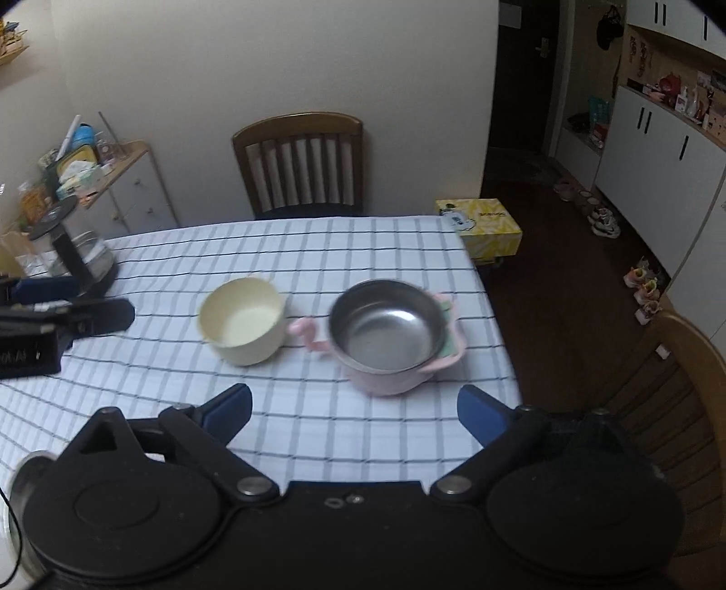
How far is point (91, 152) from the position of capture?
0.846 m

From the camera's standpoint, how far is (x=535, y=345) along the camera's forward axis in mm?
1287

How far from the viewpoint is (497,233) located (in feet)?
3.667

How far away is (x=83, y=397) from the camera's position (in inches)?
14.70

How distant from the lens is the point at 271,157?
112.4 cm

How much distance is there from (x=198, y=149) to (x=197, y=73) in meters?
0.312

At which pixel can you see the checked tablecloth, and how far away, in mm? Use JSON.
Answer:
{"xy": [318, 254], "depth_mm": 543}

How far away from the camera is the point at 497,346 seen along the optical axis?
1.337 ft

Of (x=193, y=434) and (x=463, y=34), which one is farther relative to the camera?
(x=463, y=34)

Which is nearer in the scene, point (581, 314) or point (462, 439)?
point (462, 439)

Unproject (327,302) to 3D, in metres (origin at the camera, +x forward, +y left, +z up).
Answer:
(0.472, 0.040, 0.010)

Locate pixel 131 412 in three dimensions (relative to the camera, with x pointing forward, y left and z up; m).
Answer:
(0.363, 0.300, -0.136)

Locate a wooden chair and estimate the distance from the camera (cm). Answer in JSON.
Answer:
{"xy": [300, 166], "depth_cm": 116.5}

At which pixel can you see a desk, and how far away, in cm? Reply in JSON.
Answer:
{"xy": [363, 245], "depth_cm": 55.3}

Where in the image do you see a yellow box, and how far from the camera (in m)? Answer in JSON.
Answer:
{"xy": [483, 225], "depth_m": 1.150}

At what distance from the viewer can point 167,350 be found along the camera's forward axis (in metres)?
0.429

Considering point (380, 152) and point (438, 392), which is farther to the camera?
point (380, 152)

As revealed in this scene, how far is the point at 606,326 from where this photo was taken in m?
1.317

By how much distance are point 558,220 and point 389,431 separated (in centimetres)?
213.2

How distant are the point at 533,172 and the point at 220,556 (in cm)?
292.5

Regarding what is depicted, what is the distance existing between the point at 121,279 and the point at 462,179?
46.60 inches
